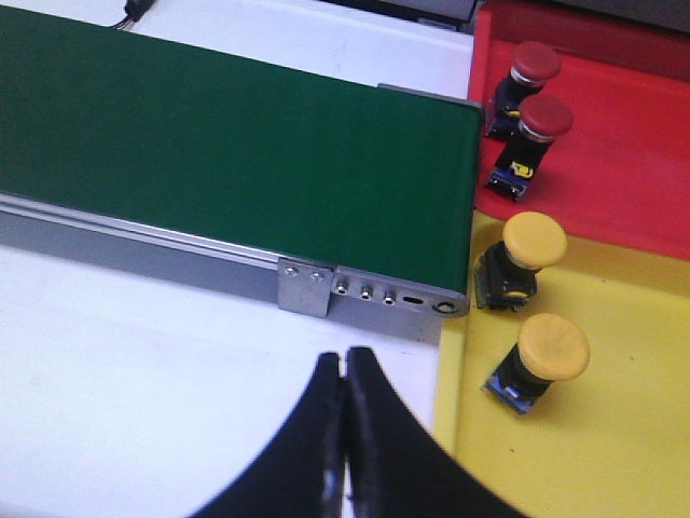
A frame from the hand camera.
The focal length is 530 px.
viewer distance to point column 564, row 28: 0.497 meters
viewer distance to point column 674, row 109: 0.493 meters
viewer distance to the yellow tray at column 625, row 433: 0.337 meters
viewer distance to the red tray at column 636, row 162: 0.456 meters
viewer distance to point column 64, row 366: 0.328 meters
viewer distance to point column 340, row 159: 0.342 meters
